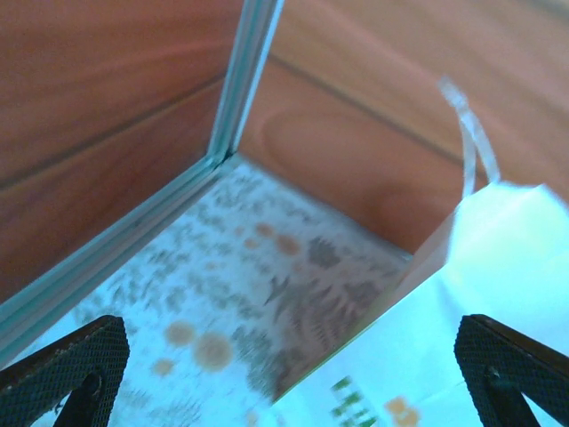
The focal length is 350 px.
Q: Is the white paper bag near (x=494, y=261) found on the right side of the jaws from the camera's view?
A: yep
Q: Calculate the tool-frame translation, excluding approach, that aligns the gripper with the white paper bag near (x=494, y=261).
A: It's 114 mm to the right and 37 mm down.
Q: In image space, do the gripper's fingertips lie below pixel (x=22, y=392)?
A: Nope.
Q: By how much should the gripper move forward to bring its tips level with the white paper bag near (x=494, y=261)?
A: That'd be 89 mm.
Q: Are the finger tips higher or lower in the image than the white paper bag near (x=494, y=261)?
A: In the image, the finger tips appear lower than the white paper bag near (x=494, y=261).
